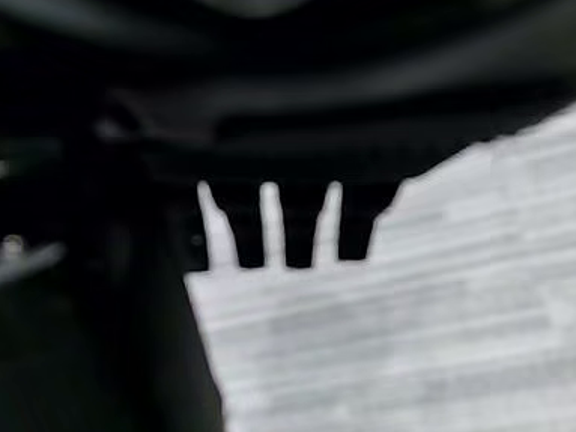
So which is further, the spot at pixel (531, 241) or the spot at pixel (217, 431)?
the spot at pixel (531, 241)
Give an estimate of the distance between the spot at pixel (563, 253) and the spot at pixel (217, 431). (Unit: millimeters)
652 mm
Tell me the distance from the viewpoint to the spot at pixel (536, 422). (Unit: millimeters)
525 mm
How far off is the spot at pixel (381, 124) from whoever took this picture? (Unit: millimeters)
57 mm
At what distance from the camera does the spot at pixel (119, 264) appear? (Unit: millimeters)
49 mm
